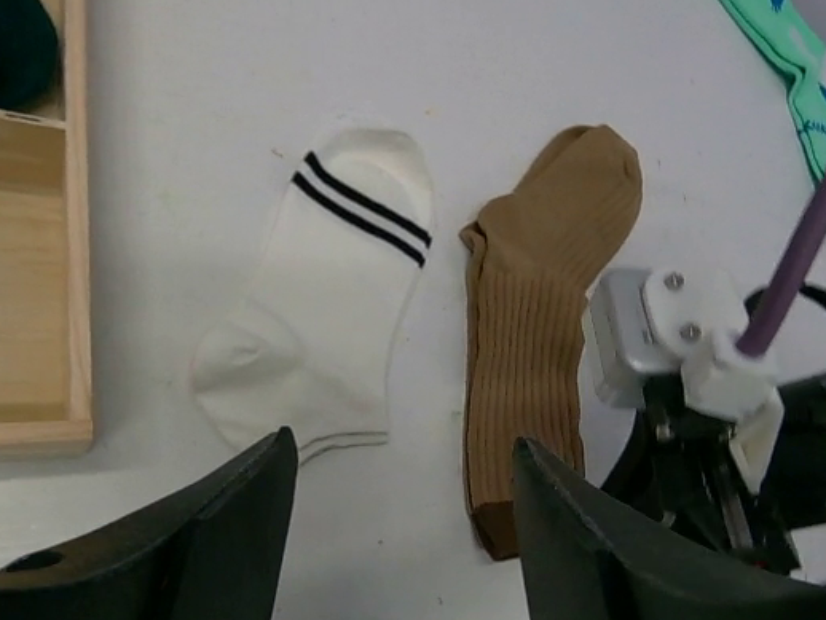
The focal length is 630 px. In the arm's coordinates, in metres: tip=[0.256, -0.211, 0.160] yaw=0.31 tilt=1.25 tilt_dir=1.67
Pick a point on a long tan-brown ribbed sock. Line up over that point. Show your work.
Long tan-brown ribbed sock: pixel (541, 241)
Where the gripper would land: (234, 500)
Offset right in the picture ≈ 0.172 m
Offset up in the picture ≈ 0.174 m
Picture right, in the arm's axes = (cos(yaw), sin(yaw)) = (cos(0.31), sin(0.31)) = (0.952, 0.305)
Picture up, in the arm's axes = (-sin(yaw), cos(yaw)) = (-0.305, 0.952)
Move = offset right * picture right + offset up * picture up = 0.172 * (0.952, 0.305) + 0.174 * (-0.305, 0.952) = (0.111, 0.218) m
Goal = tip + move = (0.256, -0.211) + (0.111, 0.218) = (0.367, 0.007) m
Distance to move = sqrt(0.111^2 + 0.218^2) = 0.245 m
Lined up before the move (within 0.02 m)? 0.245 >= 0.02, so no
